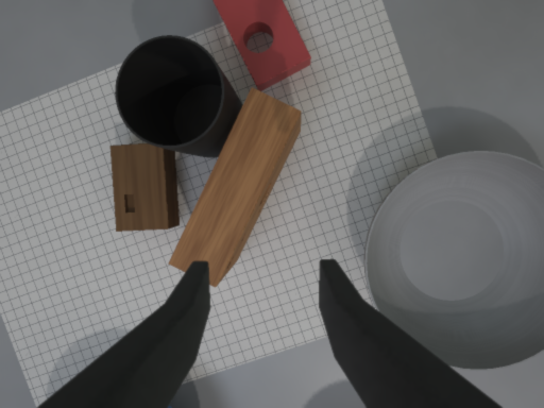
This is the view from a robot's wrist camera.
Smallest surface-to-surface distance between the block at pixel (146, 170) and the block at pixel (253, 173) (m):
0.021
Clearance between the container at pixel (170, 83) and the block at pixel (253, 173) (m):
0.005
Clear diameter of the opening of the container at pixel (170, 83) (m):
0.055
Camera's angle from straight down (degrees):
5
